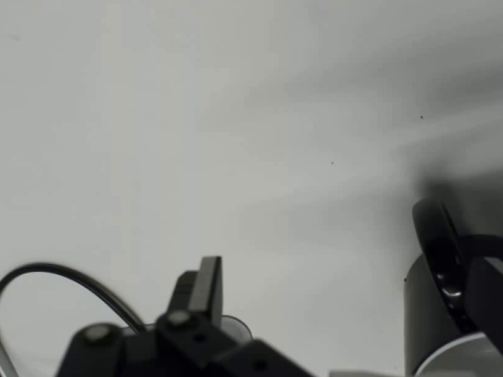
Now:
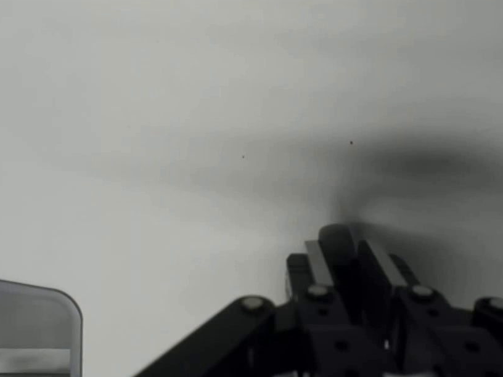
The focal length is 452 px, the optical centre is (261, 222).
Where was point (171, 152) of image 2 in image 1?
[273, 181]
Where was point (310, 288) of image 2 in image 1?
on the gripper
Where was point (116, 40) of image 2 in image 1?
[199, 112]
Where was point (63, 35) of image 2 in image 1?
[159, 123]
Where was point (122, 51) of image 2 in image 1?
[206, 118]
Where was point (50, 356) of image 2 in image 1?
hidden
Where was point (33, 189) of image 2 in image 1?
[179, 246]
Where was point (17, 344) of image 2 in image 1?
hidden
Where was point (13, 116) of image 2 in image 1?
[146, 198]
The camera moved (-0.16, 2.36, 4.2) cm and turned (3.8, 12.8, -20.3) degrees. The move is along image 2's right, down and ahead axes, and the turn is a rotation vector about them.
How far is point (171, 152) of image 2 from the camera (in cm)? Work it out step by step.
Same point in image 1: (273, 181)
Lens distortion: small
With the camera's turn undone = (273, 181) rotated by (-3.8, -12.8, 20.3) degrees = (182, 199)
Shift in y = 199 - 152 = 47 px
Pixels from centre = 199 - 222 = -23 px
Depth = (focal length · move down - pixels from centre · move ahead) / shift = (452 · 2.36 - (-23) · 4.2) / 47 = (1066.72 - (-96.6)) / 47 = 1163.32 / 47 = 24.8 cm
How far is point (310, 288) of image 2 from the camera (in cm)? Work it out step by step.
Same point in image 1: it moves with the camera, so can't triangulate
Depth ≈ 13.2 cm
